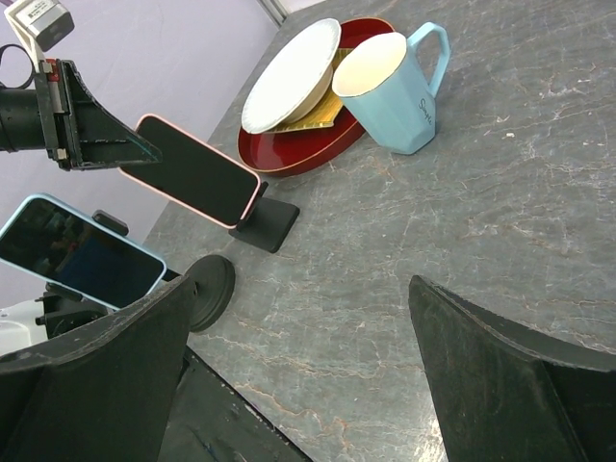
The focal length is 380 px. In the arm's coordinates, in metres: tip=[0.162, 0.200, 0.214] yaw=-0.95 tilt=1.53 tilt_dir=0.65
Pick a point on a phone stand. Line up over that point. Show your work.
Phone stand: at (266, 226)
Going straight down, the gripper lands at: (463, 391)
Error right in the picture: about -0.201 m
Error up in the picture: about 0.242 m
Picture right, in the arm's axes = (cos(yaw), sin(yaw)) = (cos(-0.95), sin(-0.95)) = (0.582, -0.813)
Picture up, in the arm's axes = (-sin(yaw), cos(yaw)) = (0.813, 0.582)
Move = error right * picture right + error up * picture up = -0.201 * (0.582, -0.813) + 0.242 * (0.813, 0.582) = (0.080, 0.304) m
Goal = tip + move = (0.162, 0.200) + (0.080, 0.304) = (0.242, 0.504) m
Distance to move = sqrt(0.080^2 + 0.304^2) = 0.314 m
Lined up to begin with (within 0.02 m)? 0.314 >= 0.02, so no
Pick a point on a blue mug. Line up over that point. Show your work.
Blue mug: at (379, 82)
Going straight down, the gripper lands at: (463, 391)
Error right in the picture: about 0.023 m (measured in the arm's xy plane; from this camera angle, the point appears left of the landing spot)
Error up in the picture: about 0.242 m
Picture right, in the arm's axes = (cos(yaw), sin(yaw)) = (cos(-0.95), sin(-0.95)) = (0.582, -0.813)
Picture up, in the arm's axes = (-sin(yaw), cos(yaw)) = (0.813, 0.582)
Move = error right * picture right + error up * picture up = 0.023 * (0.582, -0.813) + 0.242 * (0.813, 0.582) = (0.210, 0.122) m
Goal = tip + move = (0.162, 0.200) + (0.210, 0.122) = (0.372, 0.322) m
Distance to move = sqrt(0.210^2 + 0.122^2) = 0.243 m
Lined up to begin with (within 0.02 m)? 0.243 >= 0.02, so no
